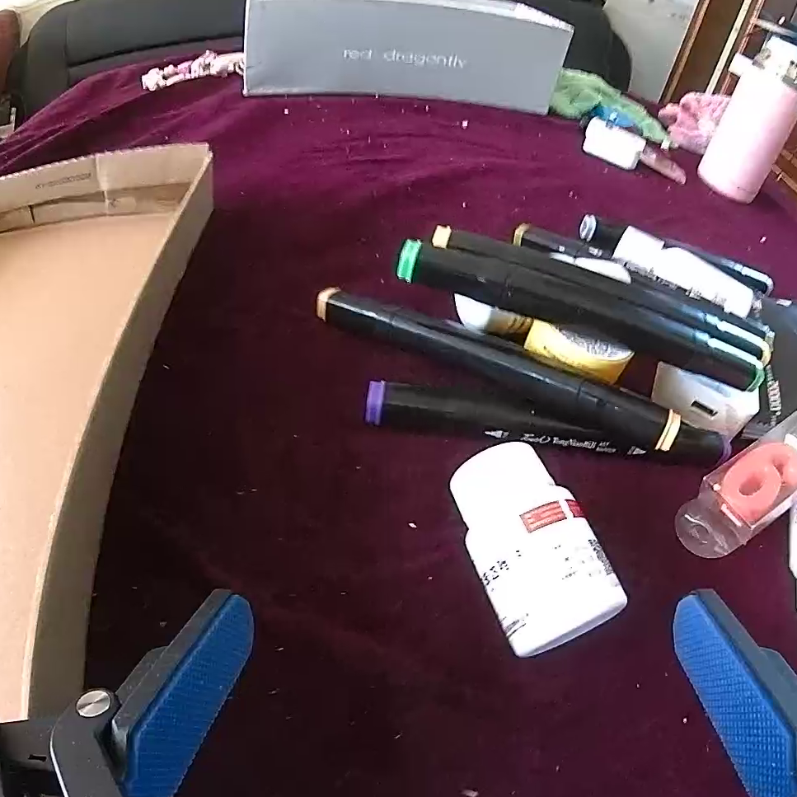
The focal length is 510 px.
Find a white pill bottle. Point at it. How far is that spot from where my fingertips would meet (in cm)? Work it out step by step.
Where the fingertips would meet: at (457, 583), depth ~ 13.1 cm
White pill bottle: at (537, 550), depth ~ 12.4 cm
Ahead = object depth - fingertip depth = 12.4 - 13.1 = -0.7 cm
Right of the fingertips ~ 2.0 cm
Down from the fingertips ~ -1.0 cm
Distance = sqrt(ahead**2 + right**2 + down**2) = sqrt((-0.7)**2 + 2.0**2 + (-1.0)**2) = 2.3 cm
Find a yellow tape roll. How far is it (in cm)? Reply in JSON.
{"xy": [577, 348], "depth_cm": 17.0}
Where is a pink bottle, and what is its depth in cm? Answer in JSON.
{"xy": [750, 133], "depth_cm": 33.8}
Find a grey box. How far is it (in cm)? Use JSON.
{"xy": [404, 51], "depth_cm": 32.1}
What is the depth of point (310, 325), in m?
0.192
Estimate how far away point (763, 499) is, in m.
0.163
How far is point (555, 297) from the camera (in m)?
0.161
